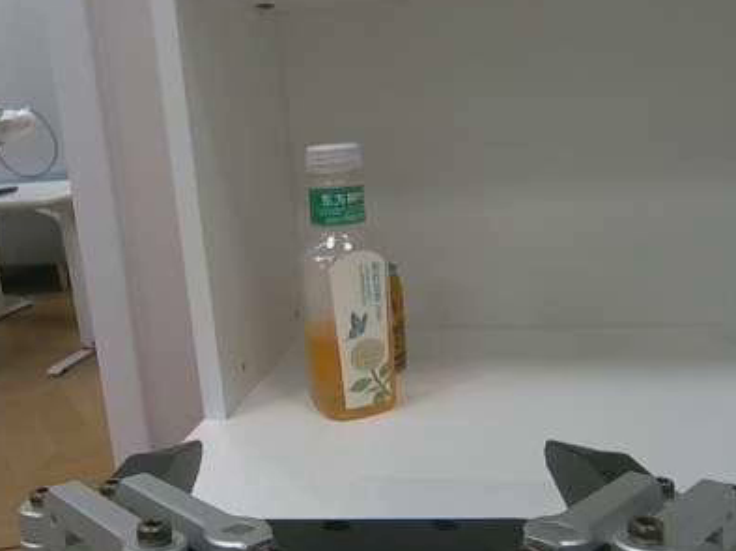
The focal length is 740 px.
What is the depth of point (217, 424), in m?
0.569
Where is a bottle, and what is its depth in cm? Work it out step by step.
Location: (344, 275)
Endpoints: (335, 144), (354, 418)
Size in pixels = √((354 - 335)² + (418 - 144)²) = 275 px
Physical size ≈ 20.3 cm
Distance from the camera = focal length × physical size / size in pixels = 740 × 20.3 / 275 = 54.6 cm
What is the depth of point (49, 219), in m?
4.407
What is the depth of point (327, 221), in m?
0.535
